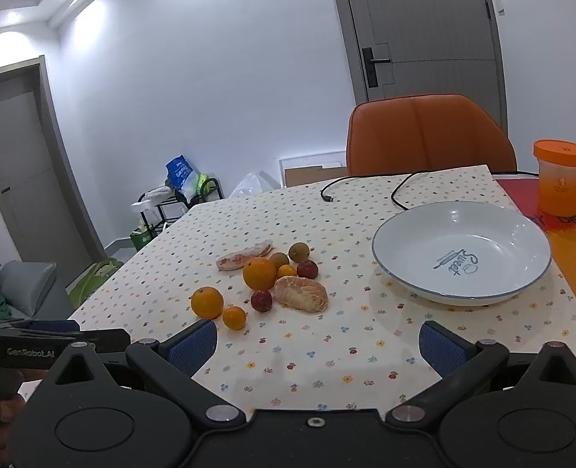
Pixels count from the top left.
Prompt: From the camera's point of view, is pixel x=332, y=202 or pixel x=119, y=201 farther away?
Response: Pixel x=119, y=201

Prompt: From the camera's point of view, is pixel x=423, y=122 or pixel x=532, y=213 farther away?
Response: Pixel x=423, y=122

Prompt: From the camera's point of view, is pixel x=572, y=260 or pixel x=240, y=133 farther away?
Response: Pixel x=240, y=133

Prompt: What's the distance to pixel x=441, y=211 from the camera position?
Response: 15.4 inches

